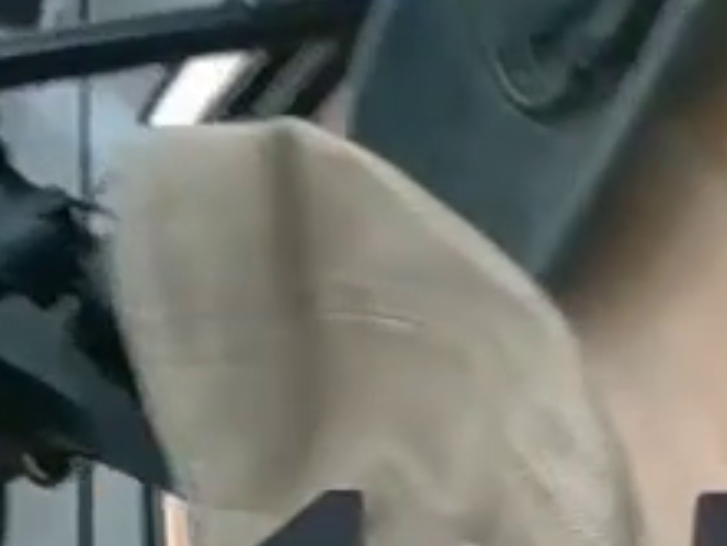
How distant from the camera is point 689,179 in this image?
35.9 cm

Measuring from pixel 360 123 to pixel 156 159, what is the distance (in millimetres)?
219

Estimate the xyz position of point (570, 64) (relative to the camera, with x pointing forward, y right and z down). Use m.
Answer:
(0.396, 0.077, -0.076)

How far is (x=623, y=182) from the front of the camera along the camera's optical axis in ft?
1.258

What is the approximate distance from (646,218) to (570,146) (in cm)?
4.2

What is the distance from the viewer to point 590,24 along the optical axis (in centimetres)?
40.4

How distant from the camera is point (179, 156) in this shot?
9.47 inches

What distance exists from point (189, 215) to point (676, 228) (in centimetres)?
18.4

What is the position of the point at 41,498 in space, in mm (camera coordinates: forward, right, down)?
(3008, -897, 633)

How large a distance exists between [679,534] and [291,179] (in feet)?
0.535

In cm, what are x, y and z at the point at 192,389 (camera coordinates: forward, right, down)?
(24.5, -3.9, 2.7)

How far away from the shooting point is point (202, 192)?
9.40 inches

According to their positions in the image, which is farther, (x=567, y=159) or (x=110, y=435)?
(x=567, y=159)

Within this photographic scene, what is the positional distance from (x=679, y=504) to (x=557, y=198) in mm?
122

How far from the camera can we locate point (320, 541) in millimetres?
91

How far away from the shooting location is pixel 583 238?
0.387m

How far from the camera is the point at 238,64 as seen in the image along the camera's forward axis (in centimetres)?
64.4

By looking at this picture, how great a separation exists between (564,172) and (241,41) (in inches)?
9.13

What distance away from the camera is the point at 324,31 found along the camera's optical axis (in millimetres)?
562
